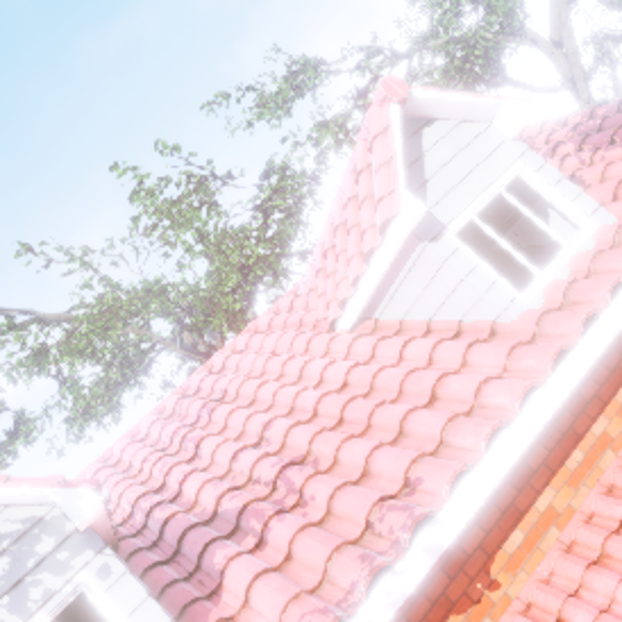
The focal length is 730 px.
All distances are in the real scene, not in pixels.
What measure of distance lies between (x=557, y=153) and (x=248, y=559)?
7554mm

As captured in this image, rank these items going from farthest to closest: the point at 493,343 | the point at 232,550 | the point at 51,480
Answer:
the point at 493,343, the point at 232,550, the point at 51,480

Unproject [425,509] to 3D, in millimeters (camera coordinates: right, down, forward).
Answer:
(862, 1489, 5616)

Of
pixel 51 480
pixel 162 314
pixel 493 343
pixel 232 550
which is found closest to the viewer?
pixel 51 480

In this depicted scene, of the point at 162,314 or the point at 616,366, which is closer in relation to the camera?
the point at 616,366

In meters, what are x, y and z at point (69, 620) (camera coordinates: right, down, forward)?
(-1.87, 2.38, 5.72)

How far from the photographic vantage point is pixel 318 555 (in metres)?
5.82

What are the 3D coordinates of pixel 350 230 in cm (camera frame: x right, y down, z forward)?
(47, -98, 867)

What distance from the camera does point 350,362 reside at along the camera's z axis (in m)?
8.47

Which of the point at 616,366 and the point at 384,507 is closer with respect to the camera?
the point at 384,507

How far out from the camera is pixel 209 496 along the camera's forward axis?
762 cm

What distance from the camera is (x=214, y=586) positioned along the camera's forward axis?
637cm

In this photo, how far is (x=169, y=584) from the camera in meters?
6.65

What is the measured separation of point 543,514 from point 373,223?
331 cm

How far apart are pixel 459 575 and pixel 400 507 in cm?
91

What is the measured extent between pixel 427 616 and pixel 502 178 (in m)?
4.52

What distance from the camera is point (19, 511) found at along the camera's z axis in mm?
5676

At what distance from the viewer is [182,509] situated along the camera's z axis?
7.84m

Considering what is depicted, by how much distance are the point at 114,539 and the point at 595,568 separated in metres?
4.39

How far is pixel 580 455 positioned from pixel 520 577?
4.18 ft

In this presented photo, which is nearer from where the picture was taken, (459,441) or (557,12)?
(459,441)

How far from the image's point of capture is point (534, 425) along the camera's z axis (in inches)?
241

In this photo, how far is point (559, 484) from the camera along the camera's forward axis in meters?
6.63
